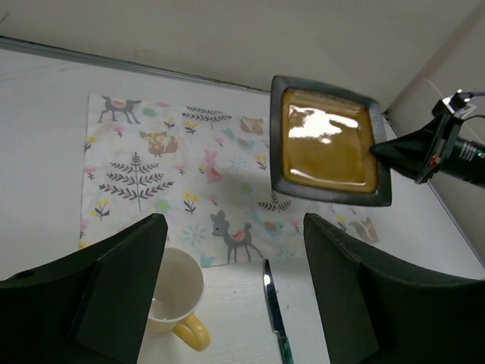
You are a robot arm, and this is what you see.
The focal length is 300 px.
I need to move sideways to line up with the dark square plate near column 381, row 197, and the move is 20.8 cm right.
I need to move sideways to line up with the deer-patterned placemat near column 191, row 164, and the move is 9.0 cm left.
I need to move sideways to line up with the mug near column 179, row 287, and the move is 7.6 cm left.
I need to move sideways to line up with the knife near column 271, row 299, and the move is 4.7 cm right.
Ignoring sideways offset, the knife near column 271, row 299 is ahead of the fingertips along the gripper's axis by 6.7 cm.
